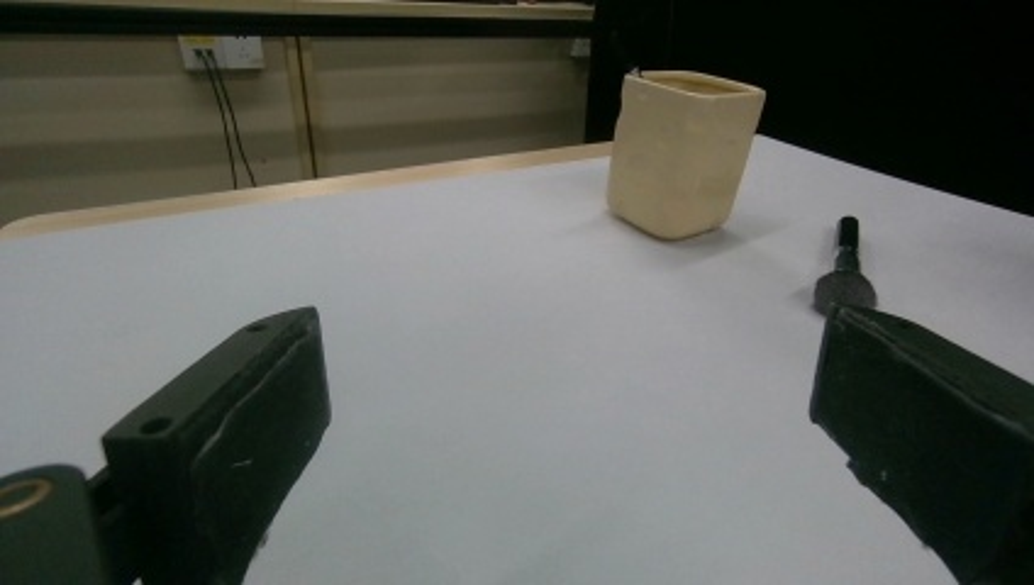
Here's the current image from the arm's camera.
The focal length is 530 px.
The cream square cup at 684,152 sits 36.1 centimetres from the camera.
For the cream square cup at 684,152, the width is 10.1 centimetres.
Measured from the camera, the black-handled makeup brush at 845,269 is 34.0 centimetres away.
